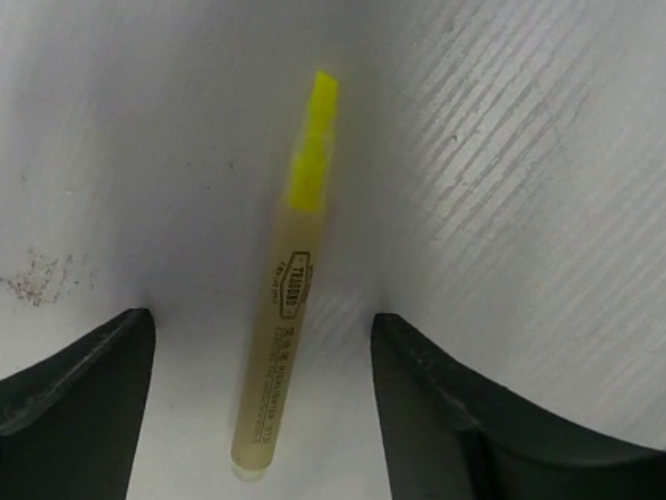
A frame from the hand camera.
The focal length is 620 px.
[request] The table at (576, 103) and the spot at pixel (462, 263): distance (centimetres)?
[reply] 4.1 centimetres
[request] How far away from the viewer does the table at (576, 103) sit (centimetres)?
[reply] 12.6 centimetres
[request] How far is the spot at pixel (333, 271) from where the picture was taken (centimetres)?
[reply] 14.2 centimetres
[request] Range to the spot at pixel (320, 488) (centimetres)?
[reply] 17.6 centimetres
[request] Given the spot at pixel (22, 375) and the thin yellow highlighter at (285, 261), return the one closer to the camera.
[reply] The spot at pixel (22, 375)
